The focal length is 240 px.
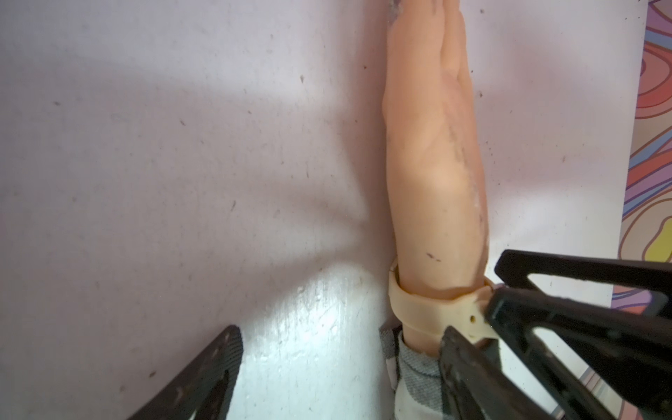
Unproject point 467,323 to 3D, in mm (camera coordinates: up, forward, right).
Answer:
(-49, 106, 60)

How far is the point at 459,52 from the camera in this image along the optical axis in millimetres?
107

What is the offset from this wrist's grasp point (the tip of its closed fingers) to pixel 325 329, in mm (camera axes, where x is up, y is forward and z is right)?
(-9, 25, -5)

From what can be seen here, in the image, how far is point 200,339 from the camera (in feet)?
0.30

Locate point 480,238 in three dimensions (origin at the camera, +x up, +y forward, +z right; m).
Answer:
(-0.014, 0.108, 0.067)

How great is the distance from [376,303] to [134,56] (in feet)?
0.47

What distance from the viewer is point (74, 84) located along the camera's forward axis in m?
0.07

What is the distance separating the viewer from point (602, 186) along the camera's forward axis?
1.123 ft

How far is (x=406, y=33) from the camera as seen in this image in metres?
0.09

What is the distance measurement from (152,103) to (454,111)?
0.364 feet

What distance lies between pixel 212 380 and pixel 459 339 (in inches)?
3.34

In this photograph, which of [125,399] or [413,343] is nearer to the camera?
[125,399]

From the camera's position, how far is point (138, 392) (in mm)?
82

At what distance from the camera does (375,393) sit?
0.14 meters

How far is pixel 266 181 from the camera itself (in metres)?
0.10

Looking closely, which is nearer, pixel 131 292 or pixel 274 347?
pixel 131 292

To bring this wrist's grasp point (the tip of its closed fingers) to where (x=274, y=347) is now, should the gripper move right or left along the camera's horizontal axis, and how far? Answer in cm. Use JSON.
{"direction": "left", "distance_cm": 2.8}

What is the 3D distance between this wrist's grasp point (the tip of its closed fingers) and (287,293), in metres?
0.03

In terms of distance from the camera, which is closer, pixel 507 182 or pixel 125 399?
pixel 125 399

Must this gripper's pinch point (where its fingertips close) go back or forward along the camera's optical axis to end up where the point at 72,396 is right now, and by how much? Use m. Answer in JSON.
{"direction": "back", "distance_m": 0.022}

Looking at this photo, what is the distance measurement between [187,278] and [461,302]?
0.373ft

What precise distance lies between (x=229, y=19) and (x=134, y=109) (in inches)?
1.70

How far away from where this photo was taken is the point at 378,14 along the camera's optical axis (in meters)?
0.11

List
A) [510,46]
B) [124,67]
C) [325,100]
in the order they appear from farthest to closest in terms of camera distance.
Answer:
1. [510,46]
2. [325,100]
3. [124,67]

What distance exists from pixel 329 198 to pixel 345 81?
0.05 m

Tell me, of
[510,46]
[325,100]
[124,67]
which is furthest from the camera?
[510,46]

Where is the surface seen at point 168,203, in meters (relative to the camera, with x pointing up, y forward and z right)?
(0.001, 0.081, -0.058)
